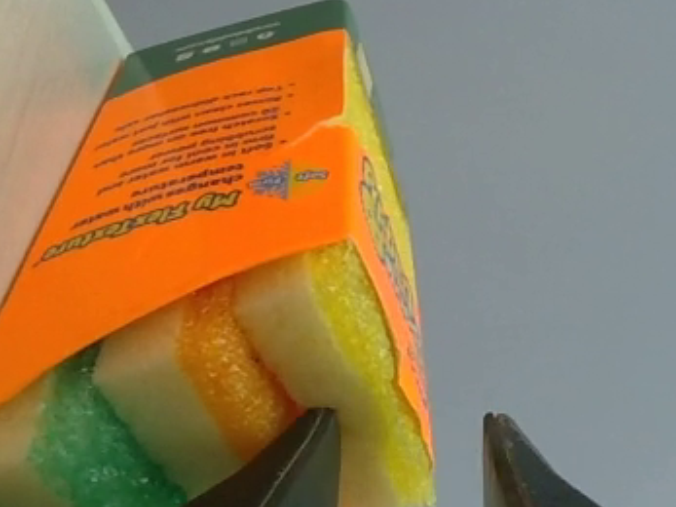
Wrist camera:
Query: Tell me the distance from the viewpoint to the surface at (287, 314). Roughly is fine. Reply in plain English.
Result: Roughly 5 in from the viewpoint.
Query: Roughly how far is the surface at (402, 96) from the surface at (279, 229) in the actual scene? Roughly is fine. Reply in plain English.
Result: They're about 10 in apart.
Query: So how far is the surface at (182, 455) from the surface at (125, 197)? Roughly is fine. Reply in plain English.
Result: Close to 2 in.
